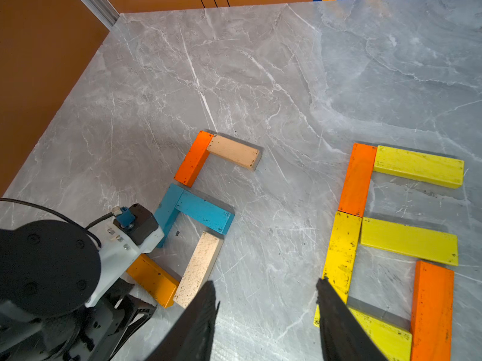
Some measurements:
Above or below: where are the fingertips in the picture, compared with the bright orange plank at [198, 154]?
below

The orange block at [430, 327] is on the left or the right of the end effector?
right

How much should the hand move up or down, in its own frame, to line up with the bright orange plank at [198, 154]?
down: 3.1 cm

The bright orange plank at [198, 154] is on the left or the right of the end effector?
left

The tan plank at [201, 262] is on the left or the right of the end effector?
left

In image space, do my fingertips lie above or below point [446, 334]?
above

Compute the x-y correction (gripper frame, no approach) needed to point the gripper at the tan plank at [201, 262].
left: 8.9 cm, then down: 13.0 cm

